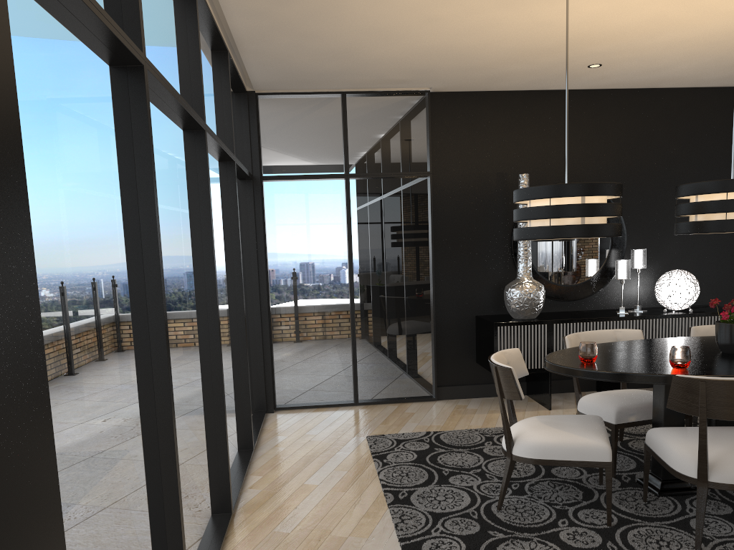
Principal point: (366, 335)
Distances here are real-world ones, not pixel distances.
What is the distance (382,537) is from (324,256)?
9.92 feet

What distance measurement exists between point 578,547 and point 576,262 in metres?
3.44

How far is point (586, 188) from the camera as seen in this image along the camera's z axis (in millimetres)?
3001

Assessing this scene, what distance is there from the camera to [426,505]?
3.43 meters

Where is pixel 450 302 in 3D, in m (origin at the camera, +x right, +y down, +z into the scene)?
(0.76, -0.30, 5.74)

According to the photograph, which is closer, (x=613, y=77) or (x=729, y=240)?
(x=613, y=77)

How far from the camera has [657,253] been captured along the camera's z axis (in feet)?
19.2

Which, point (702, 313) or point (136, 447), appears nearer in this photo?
point (136, 447)

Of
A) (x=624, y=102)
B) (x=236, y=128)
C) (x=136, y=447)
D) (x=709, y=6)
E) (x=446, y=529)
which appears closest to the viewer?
(x=136, y=447)

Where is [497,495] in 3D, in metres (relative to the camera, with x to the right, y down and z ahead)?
(0.73, 0.89, 3.51)

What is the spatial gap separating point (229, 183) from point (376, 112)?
5.99ft

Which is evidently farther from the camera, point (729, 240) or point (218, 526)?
point (729, 240)

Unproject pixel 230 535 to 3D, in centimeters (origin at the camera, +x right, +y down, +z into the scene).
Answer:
(-69, 101, 319)

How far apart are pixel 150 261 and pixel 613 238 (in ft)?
15.6

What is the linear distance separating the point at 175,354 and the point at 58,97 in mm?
1217

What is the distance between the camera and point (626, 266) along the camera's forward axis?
550 cm

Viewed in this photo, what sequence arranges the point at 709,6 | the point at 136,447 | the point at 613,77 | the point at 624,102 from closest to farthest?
the point at 136,447 → the point at 709,6 → the point at 613,77 → the point at 624,102

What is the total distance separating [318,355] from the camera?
18.6 ft

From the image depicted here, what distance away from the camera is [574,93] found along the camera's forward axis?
559cm

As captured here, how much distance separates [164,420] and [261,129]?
149 inches

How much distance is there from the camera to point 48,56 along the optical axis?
1.43 meters

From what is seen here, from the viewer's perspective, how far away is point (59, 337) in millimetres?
1412

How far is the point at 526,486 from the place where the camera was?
363cm
